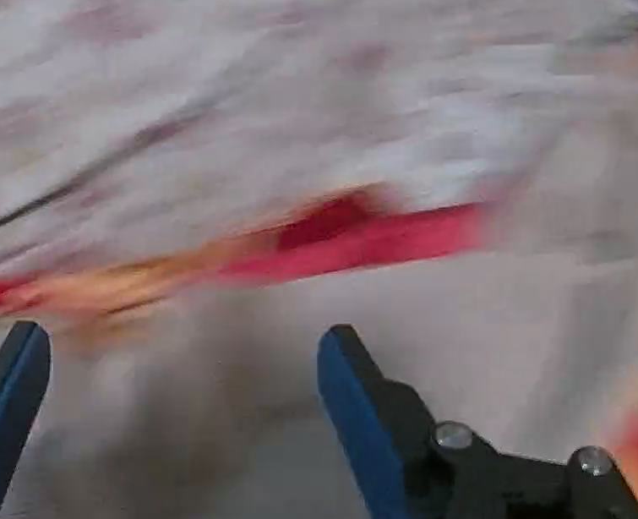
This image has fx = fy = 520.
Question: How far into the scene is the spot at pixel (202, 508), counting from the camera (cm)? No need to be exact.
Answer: It's about 19 cm away.

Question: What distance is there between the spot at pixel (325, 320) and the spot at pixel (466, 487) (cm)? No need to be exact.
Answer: Best guess: 18 cm.

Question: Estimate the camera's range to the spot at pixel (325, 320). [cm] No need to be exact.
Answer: The camera is 25 cm from the spot at pixel (325, 320).

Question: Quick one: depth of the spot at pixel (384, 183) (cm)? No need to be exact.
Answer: 34 cm.

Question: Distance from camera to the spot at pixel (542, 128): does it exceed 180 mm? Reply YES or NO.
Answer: YES

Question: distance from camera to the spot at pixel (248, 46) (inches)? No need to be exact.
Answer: It's 13 in away.

